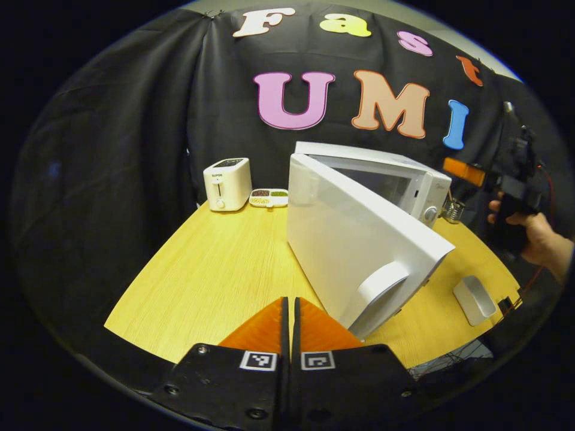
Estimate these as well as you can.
- nearer of the surface at (365, 248) and the surface at (315, 104): surface at (365, 248)
- estimated depth of the surface at (130, 215) (centimeters): 44.3
- the surface at (399, 344)/the surface at (326, 127) closer to camera: surface at (399, 344)
- lens-to-surface at (236, 180) distance (centimeters): 58.1
- direct distance the surface at (236, 180)–the surface at (326, 127) (centimeters): 41.6
- lens-to-surface at (383, 140) distance (centimeters): 65.6
- 3D dist the surface at (130, 215) to the surface at (383, 140) (centimeters): 96.2
